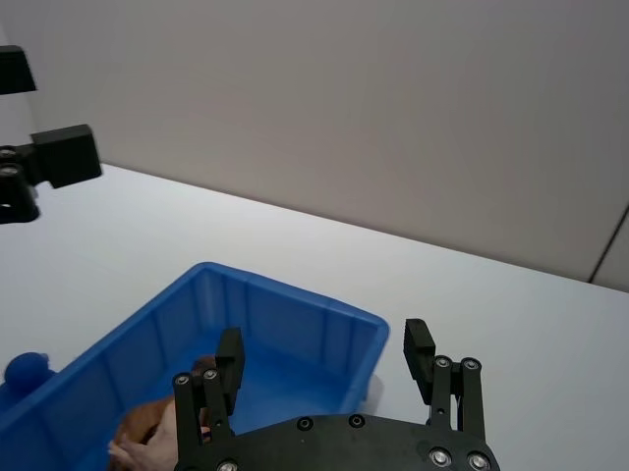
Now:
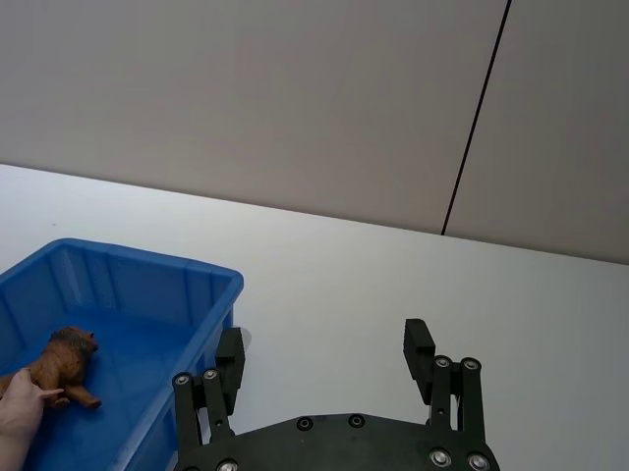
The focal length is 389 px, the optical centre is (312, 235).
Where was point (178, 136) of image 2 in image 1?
[303, 156]
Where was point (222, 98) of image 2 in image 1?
[354, 120]
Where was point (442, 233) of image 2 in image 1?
[589, 280]
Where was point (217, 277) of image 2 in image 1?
[360, 322]
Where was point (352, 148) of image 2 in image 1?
[492, 180]
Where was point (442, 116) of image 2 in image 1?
[613, 150]
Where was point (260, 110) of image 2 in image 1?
[394, 134]
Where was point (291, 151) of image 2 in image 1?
[421, 178]
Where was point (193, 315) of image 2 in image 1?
[325, 355]
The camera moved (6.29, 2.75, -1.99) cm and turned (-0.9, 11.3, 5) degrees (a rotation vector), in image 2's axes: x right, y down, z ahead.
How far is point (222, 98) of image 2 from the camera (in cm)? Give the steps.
Match in image 1: (354, 120)
Lens distortion: small
Without the rotation = (354, 120) rotated by (0.9, -11.3, -5) degrees = (267, 113)
Shift in x = 267 - 222 = 45 px
Pixels from centre = 267 - 312 = -45 px
Depth = (focal length * move right - pixels from centre * move ahead) / shift = (389 * 6.29 - (-45) * (-1.99)) / 45 = (2446.81 - 89.55) / 45 = 2357.26 / 45 = 52.4 cm
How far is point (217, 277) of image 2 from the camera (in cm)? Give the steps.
Match in image 1: (360, 322)
Lens distortion: small
Without the rotation = (360, 322) rotated by (0.9, -11.3, -5) degrees = (290, 314)
Shift in x = 290 - 217 = 73 px
Pixels from centre = 290 - 312 = -22 px
Depth = (focal length * move right - pixels from centre * move ahead) / shift = (389 * 6.29 - (-22) * (-1.99)) / 73 = (2446.81 - 43.78) / 73 = 2403.03 / 73 = 32.9 cm
